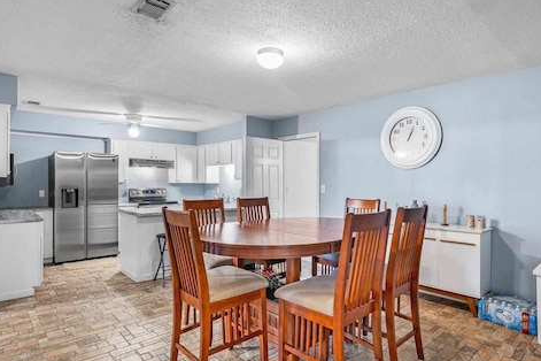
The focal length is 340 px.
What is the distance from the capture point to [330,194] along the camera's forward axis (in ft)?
16.0

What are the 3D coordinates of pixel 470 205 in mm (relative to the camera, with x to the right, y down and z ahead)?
(2066, 253, 3432)

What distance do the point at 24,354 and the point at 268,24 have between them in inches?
112

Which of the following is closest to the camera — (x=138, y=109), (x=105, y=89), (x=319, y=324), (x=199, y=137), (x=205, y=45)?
(x=319, y=324)

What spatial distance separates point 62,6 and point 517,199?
3.92 m

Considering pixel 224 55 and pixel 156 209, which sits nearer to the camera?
pixel 224 55

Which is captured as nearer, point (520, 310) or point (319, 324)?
point (319, 324)

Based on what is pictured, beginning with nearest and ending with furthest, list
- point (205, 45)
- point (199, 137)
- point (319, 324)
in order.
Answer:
point (319, 324) → point (205, 45) → point (199, 137)

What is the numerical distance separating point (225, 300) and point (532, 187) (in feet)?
9.54

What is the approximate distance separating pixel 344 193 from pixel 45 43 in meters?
3.61

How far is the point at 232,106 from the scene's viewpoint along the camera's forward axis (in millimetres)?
4849

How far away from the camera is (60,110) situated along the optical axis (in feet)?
17.6

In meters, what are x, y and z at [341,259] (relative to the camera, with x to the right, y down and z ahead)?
(0.35, 0.39, 1.67)

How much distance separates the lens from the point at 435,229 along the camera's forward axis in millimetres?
3286

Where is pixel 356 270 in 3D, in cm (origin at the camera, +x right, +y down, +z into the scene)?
(45, 47, 177)

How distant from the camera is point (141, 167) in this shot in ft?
21.3

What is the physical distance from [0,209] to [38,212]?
47 centimetres

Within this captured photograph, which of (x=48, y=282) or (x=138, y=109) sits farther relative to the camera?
(x=138, y=109)

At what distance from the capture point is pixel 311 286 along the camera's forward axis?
202 centimetres

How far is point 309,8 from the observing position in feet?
6.88

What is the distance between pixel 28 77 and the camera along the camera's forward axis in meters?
3.68

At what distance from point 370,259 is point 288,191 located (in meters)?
4.31

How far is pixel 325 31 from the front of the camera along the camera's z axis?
242cm
